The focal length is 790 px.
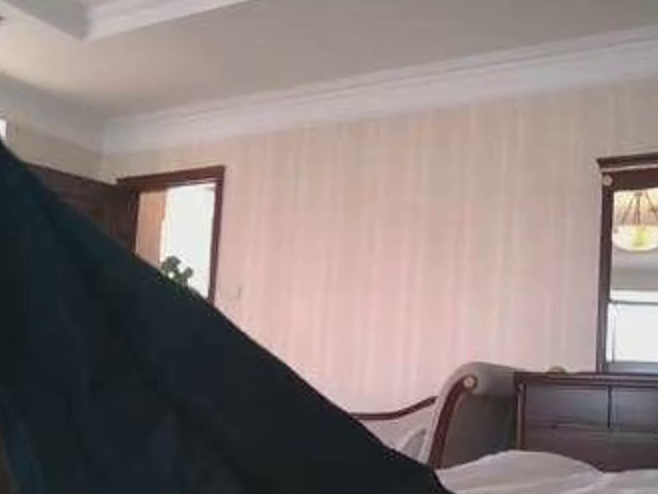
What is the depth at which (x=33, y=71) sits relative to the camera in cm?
457.8

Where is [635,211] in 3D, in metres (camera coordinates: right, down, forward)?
(1.343, -0.160, 3.357)

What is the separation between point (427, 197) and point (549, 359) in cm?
105.1

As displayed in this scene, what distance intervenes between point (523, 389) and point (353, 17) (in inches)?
71.56

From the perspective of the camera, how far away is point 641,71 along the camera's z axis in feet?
11.53

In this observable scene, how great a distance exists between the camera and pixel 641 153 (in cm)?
343.2

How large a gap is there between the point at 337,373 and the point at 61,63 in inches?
86.64

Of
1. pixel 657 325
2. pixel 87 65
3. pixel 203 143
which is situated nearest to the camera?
pixel 657 325

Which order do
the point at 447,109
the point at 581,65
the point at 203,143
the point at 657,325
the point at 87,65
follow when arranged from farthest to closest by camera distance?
1. the point at 203,143
2. the point at 87,65
3. the point at 447,109
4. the point at 581,65
5. the point at 657,325

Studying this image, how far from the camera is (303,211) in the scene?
4.42m

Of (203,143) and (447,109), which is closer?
(447,109)

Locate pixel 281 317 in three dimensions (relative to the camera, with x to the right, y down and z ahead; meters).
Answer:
(-0.255, 0.392, 4.351)

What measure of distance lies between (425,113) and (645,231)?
52.13 inches

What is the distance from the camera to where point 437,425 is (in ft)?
9.66

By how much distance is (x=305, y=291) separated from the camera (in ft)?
14.10

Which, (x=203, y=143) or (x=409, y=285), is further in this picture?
(x=203, y=143)

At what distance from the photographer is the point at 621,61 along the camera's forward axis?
357.7 centimetres

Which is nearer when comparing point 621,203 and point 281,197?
point 621,203

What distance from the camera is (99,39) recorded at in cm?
409.9

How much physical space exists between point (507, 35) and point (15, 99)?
9.307ft

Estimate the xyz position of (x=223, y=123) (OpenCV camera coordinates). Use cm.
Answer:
(-61.7, -72.7, 487.1)

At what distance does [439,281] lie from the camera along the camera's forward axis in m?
3.87

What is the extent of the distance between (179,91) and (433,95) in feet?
4.94
